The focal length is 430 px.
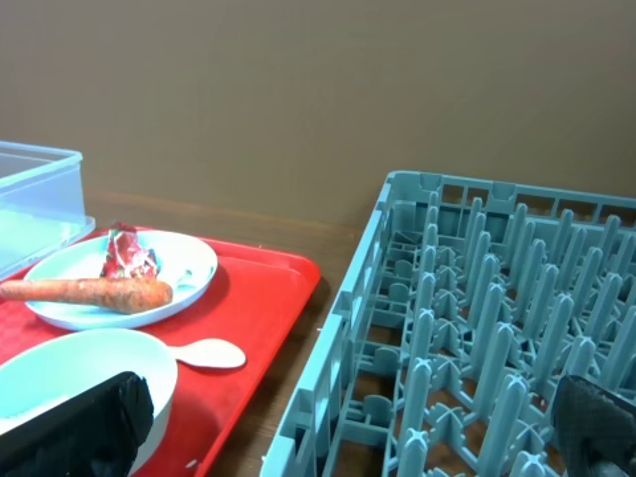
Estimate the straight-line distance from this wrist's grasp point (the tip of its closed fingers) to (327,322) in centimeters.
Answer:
17.0

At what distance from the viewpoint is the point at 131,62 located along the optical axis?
2.069ft

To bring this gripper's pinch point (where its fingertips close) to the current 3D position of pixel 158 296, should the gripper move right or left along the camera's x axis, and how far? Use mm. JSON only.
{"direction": "left", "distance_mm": 152}

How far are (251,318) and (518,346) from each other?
25.3 cm

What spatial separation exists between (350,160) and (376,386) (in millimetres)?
339

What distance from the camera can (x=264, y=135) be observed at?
62.0 centimetres

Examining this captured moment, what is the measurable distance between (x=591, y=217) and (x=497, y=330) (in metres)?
0.341

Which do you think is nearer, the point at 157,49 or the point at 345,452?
the point at 345,452

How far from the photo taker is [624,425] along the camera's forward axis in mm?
68

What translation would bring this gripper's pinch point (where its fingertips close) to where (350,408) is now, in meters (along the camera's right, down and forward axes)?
(0.017, 0.089, 0.216)

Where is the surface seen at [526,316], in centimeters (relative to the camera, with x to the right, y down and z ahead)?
(20.6, 7.6, 40.8)

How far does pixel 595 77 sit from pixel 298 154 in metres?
0.383

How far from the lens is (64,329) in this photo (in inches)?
15.88

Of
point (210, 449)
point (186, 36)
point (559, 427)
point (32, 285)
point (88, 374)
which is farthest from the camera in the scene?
point (186, 36)

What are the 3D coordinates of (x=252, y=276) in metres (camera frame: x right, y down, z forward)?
(-0.074, 0.043, 0.499)

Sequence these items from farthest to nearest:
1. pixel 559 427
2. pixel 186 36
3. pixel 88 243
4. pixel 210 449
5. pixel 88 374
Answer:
1. pixel 186 36
2. pixel 88 243
3. pixel 88 374
4. pixel 210 449
5. pixel 559 427

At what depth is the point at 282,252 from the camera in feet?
1.718

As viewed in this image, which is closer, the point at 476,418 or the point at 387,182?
the point at 476,418

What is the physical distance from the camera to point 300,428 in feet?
0.688

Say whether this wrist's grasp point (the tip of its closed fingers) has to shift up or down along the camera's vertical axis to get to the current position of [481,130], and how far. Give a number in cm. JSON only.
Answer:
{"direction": "up", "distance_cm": 17.2}

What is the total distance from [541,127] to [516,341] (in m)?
0.280

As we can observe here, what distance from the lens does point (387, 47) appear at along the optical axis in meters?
0.523

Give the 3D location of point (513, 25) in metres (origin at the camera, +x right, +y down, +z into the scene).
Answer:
(0.224, -0.244, 0.474)

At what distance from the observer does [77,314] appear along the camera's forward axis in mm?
412

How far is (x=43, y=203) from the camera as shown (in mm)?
520

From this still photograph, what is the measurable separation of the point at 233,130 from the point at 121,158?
8.22 inches

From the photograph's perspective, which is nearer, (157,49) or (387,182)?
(387,182)
